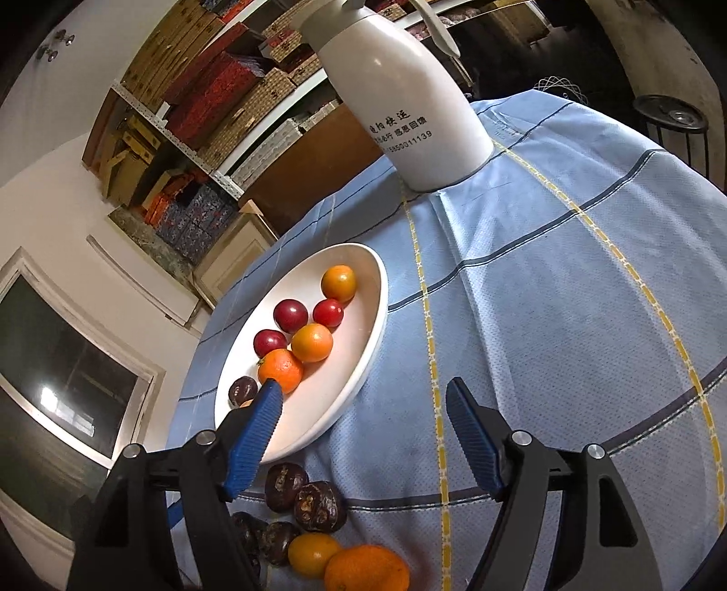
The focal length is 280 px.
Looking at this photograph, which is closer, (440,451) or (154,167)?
(440,451)

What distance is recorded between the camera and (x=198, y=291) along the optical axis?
1411 millimetres

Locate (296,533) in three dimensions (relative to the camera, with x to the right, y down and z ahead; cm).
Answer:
(-5.2, 16.8, 15.6)

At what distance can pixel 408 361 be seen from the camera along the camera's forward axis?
206 mm

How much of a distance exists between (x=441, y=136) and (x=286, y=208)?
1.036 meters

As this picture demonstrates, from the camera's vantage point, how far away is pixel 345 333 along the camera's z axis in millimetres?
265

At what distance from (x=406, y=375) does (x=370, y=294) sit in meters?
0.092

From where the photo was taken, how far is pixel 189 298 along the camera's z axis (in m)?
1.418

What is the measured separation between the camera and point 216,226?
1315 millimetres

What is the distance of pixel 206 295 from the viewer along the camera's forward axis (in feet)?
4.684

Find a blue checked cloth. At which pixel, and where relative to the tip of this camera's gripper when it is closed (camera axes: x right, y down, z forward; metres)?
(568, 273), offset (0.136, -0.061, 0.023)

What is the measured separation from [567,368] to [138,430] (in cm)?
154.0

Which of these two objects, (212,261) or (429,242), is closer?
(429,242)

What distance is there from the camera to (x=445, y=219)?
0.268 m

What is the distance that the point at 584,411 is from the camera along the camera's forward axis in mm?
105

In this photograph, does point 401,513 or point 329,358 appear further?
point 329,358

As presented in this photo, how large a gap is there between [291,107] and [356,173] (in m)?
0.405

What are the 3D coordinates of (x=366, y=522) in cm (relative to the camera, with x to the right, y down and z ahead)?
(0.0, 13.8, 14.4)
